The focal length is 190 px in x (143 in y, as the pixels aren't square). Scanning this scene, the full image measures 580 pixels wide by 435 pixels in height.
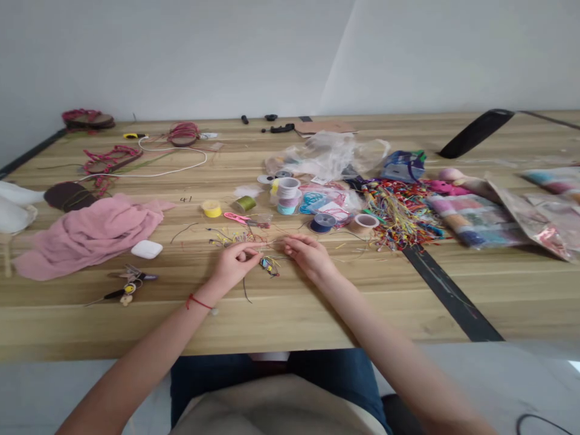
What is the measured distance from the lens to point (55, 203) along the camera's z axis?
1.163 ft

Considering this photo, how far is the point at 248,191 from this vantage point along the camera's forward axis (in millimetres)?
537

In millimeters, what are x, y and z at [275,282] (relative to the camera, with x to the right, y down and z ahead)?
(-31, 165, 363)

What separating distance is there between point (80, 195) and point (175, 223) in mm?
297

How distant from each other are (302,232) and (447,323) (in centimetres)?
30.6

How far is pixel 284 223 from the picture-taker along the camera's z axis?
1.561 feet

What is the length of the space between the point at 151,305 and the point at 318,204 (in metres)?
0.471

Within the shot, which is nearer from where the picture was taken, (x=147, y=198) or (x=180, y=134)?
(x=147, y=198)

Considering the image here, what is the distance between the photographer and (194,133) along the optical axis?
71.2 centimetres

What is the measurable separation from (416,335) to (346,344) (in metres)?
0.120

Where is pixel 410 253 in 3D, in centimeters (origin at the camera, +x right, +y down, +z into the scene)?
(24.8, 10.2, 48.3)

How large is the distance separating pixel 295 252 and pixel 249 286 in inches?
5.06

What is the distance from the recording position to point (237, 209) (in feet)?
1.568

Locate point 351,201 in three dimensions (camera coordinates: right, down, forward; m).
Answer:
(0.156, -0.055, 0.562)

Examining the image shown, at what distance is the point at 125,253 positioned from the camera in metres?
0.339

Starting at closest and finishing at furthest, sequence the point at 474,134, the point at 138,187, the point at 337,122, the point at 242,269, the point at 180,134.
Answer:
the point at 242,269 → the point at 138,187 → the point at 180,134 → the point at 474,134 → the point at 337,122

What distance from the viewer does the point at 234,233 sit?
425 mm

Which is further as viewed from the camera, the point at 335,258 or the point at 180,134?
the point at 180,134

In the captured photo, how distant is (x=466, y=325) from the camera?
391mm

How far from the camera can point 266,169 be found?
0.626 metres

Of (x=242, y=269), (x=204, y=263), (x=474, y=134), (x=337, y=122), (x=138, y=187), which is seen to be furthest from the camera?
(x=337, y=122)

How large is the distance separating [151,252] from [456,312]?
1.897ft

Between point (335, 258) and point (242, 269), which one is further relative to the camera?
point (335, 258)
